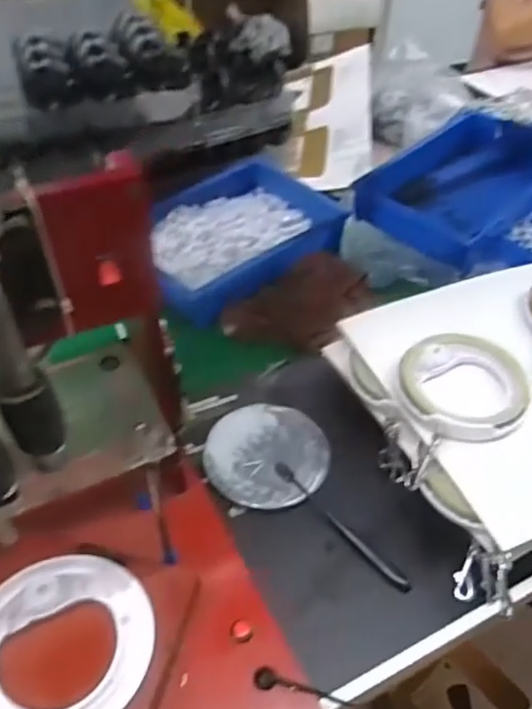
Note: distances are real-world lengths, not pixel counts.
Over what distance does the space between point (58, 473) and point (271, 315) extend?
0.446 meters

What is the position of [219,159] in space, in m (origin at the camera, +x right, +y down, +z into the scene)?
(-0.081, -0.338, 1.062)

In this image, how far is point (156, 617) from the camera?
43.5cm

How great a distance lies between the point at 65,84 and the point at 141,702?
0.712 metres

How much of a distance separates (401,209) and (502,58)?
1.076m

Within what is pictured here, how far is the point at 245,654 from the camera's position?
45.1 cm

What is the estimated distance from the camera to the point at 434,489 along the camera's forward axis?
0.530m

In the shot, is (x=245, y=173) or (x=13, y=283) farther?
(x=245, y=173)

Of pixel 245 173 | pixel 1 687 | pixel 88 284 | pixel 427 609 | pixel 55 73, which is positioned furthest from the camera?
pixel 245 173

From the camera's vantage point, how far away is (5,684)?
400 mm

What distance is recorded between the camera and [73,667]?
41.0 cm

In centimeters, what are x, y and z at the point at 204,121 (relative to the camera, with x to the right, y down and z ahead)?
(-9.8, -37.5, 98.7)

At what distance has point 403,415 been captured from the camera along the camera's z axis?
580 millimetres

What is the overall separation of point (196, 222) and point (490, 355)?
0.479 m

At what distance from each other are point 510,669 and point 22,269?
3.406ft

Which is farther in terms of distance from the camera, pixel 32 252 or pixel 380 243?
pixel 380 243

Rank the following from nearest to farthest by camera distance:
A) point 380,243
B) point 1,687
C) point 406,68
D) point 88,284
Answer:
point 88,284 → point 1,687 → point 380,243 → point 406,68

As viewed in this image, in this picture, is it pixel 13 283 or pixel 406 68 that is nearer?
pixel 13 283

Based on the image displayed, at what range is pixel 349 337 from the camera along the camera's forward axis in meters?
0.663

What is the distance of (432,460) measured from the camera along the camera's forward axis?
1.763 ft

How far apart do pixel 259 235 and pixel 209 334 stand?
0.202 m

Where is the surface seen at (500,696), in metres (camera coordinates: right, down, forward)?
(0.395, 0.577, 0.946)

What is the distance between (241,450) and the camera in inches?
25.02
